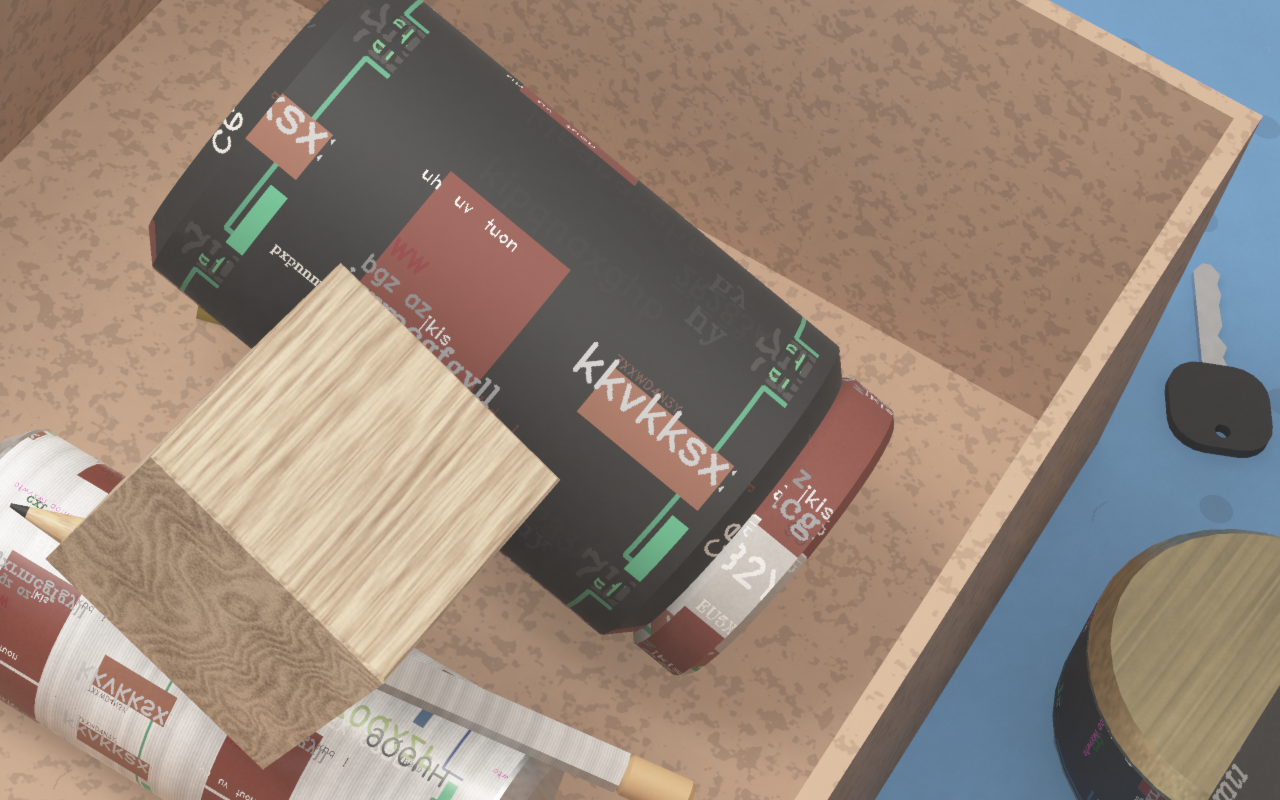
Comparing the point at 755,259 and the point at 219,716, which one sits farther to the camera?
the point at 755,259

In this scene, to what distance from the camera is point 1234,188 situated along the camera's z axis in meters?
0.929

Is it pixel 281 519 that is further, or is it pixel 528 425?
pixel 528 425

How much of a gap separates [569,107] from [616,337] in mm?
150

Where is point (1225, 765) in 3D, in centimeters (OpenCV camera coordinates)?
(12.7, 7.9, 77.1)

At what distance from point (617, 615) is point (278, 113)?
0.128m

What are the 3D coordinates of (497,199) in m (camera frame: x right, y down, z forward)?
(-0.029, -0.041, 0.735)

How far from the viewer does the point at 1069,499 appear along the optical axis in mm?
854

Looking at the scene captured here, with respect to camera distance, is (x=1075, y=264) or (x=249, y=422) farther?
(x=1075, y=264)

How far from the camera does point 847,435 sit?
0.752m

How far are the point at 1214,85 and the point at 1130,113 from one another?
6.84 inches

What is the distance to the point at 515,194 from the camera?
0.737m

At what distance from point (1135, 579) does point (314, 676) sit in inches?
8.55

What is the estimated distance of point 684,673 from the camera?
0.768 m

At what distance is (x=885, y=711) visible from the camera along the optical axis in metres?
0.662

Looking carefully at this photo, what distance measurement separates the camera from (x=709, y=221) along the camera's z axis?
87.5 cm

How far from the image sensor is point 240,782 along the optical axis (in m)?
0.712

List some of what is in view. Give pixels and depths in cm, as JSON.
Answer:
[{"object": "jar", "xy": [538, 317], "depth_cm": 73.3}]
